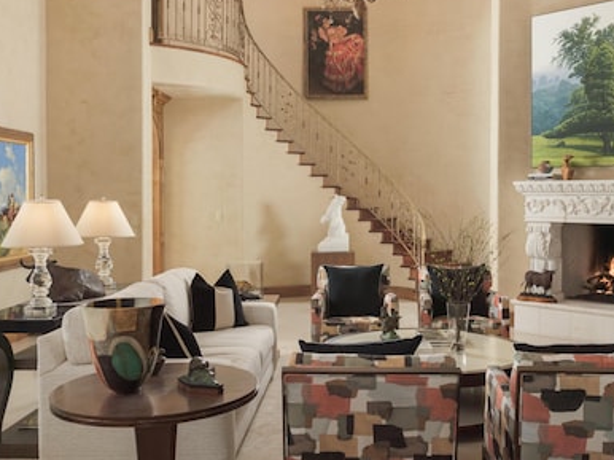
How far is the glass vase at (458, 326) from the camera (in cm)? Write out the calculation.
Edge pixels: (458, 300), (458, 351)
Actual size ≈ 33.5 cm
Size in pixels = 351 - 300 = 51 px
Focal length ≈ 850 px
Depth = focal length * actual size / size in pixels = 850 * 33.5 / 51 = 558.3 cm
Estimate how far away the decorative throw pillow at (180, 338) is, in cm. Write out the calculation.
Edge pixels: (168, 312), (168, 358)
Actual size ≈ 25.8 cm
Size in pixels = 358 - 312 = 46 px
Depth = focal length * actual size / size in pixels = 850 * 25.8 / 46 = 476.7 cm
